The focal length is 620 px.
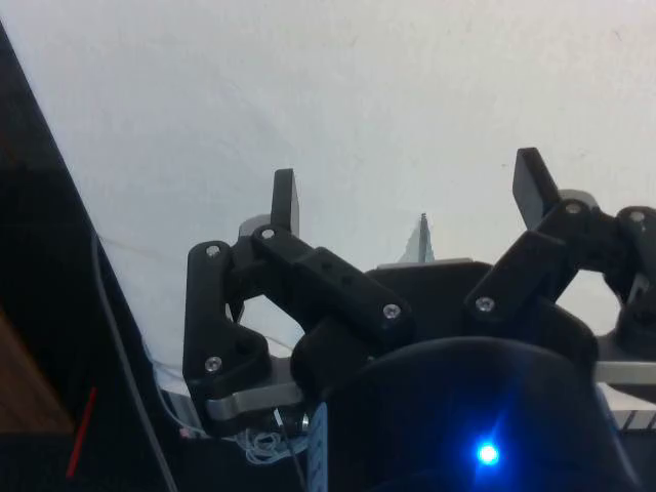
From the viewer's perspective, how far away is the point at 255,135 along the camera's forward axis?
630mm

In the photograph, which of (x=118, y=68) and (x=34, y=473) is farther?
(x=34, y=473)

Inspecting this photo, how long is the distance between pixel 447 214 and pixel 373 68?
202mm

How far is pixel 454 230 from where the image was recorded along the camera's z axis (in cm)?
71.9

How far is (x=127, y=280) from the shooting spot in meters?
0.789

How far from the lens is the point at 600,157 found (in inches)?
25.44

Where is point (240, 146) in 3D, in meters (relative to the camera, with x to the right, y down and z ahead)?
(-0.092, -0.114, 0.640)

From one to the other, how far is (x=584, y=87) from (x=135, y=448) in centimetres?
92.3

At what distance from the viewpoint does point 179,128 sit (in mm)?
626

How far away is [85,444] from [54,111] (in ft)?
2.330

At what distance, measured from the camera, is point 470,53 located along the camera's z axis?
565 mm

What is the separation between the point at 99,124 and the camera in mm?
624

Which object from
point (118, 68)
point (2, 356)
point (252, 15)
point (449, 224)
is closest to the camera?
point (252, 15)

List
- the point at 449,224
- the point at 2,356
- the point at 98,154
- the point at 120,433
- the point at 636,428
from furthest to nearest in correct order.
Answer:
the point at 120,433 > the point at 636,428 > the point at 2,356 > the point at 449,224 > the point at 98,154

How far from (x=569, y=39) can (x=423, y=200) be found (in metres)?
0.215

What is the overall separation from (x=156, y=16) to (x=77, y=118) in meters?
0.142

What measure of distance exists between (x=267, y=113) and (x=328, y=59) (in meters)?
0.083

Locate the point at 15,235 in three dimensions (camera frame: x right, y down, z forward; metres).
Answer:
(-0.752, -0.052, 1.506)

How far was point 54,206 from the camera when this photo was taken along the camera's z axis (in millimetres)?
1559

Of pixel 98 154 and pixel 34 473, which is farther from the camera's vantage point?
pixel 34 473

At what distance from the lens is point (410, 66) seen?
22.59 inches

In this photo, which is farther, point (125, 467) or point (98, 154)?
point (125, 467)

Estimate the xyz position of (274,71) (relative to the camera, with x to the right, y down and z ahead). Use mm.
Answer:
(-52, -172, 580)
